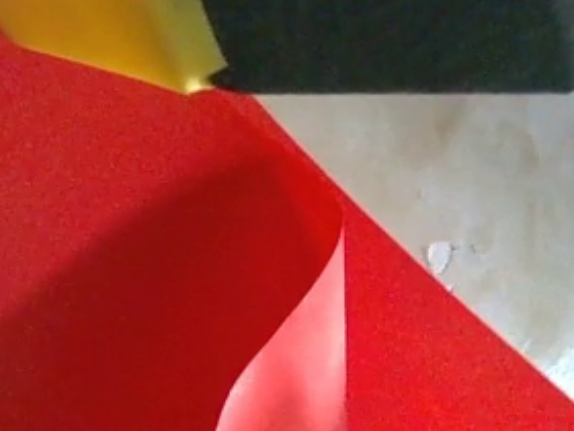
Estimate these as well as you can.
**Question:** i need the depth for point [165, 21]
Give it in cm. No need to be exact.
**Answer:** 8

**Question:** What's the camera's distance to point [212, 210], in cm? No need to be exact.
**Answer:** 13

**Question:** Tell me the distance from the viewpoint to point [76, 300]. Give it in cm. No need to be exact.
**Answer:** 11

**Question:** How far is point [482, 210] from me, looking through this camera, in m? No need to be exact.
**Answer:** 0.19

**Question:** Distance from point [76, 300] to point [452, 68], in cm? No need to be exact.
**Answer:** 6

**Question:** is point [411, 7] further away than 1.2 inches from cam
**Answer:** yes

